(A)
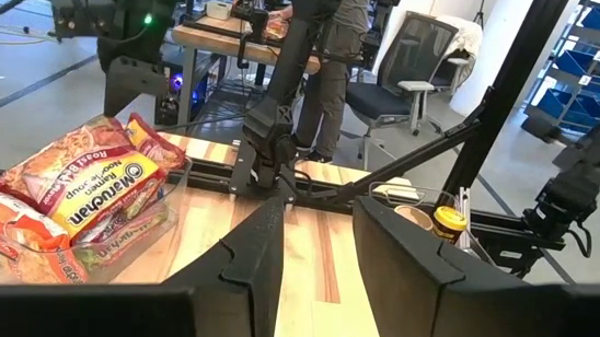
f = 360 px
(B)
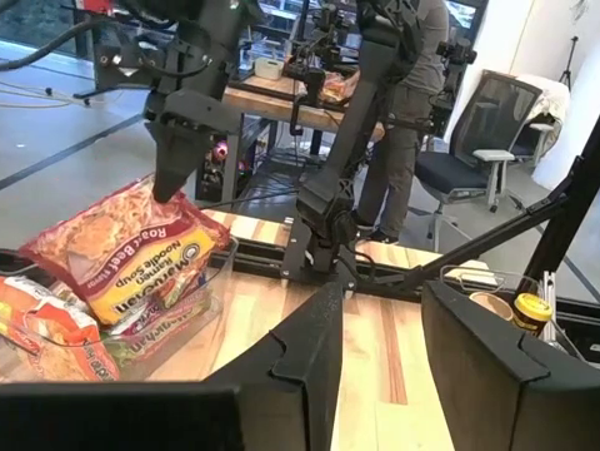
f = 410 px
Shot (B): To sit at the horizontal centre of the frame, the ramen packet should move right.
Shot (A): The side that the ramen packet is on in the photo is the left.
